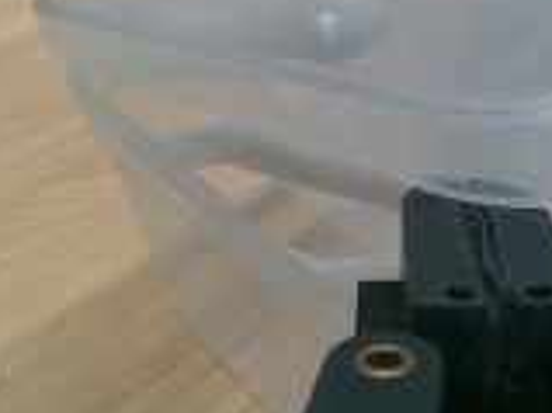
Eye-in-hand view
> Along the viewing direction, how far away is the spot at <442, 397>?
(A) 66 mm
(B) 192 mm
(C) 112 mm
(A) 66 mm
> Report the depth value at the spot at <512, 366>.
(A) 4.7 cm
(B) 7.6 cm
(B) 7.6 cm
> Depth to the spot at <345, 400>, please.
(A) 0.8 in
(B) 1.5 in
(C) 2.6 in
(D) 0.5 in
(C) 2.6 in
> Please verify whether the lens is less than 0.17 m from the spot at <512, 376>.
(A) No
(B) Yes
(B) Yes
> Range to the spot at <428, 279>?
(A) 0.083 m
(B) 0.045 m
(A) 0.083 m
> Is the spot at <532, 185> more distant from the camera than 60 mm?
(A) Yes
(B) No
(A) Yes
